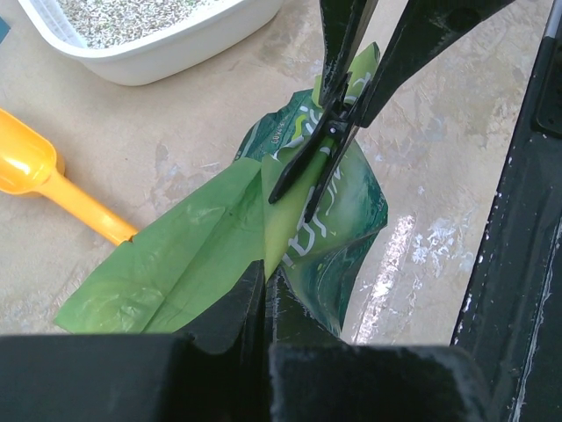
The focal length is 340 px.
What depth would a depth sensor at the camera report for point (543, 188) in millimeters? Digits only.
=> 342
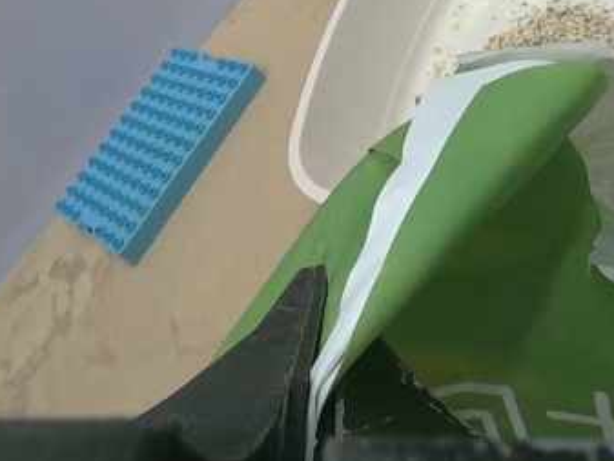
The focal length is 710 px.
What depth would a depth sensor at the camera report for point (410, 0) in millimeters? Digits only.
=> 497
